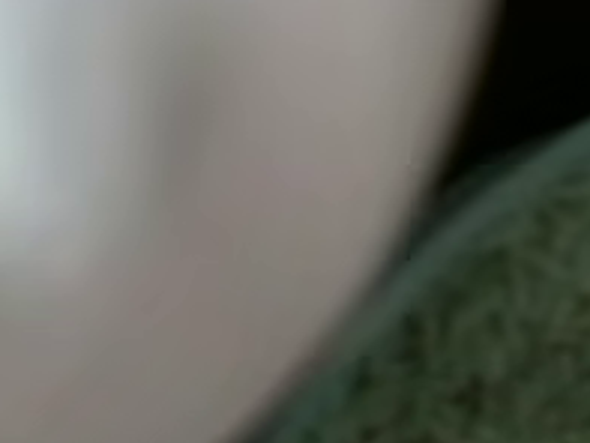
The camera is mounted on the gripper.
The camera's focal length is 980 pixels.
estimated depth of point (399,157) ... 7.5 cm
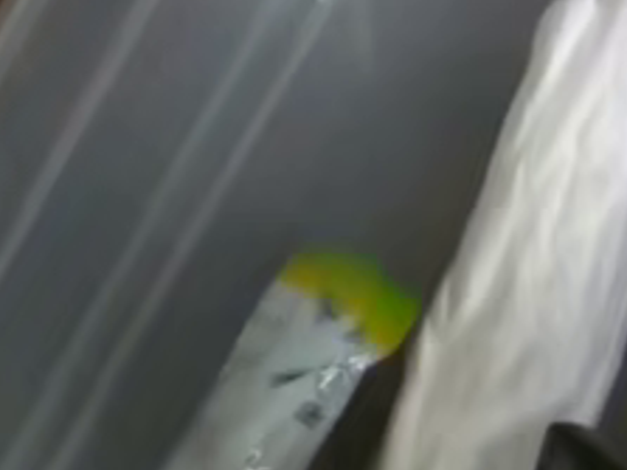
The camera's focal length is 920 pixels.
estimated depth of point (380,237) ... 23.7 cm
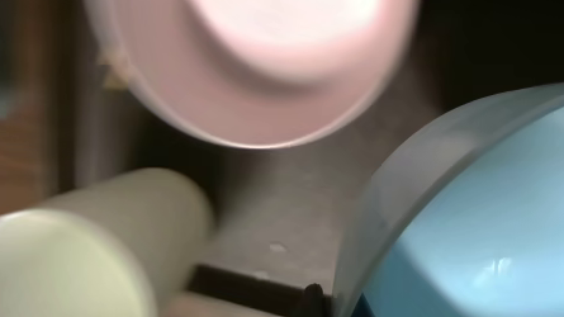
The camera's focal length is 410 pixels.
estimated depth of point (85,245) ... 17.4 cm
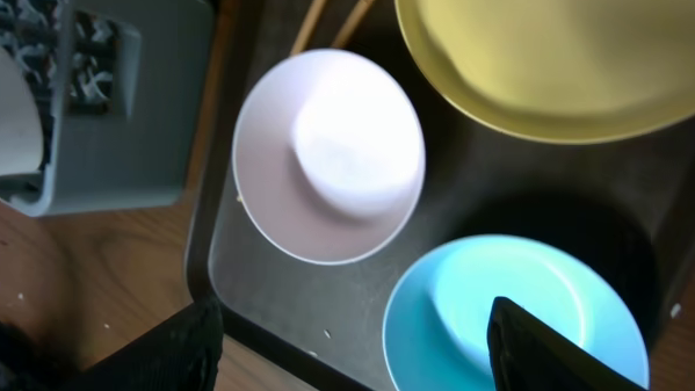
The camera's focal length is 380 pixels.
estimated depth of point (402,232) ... 24.7 cm
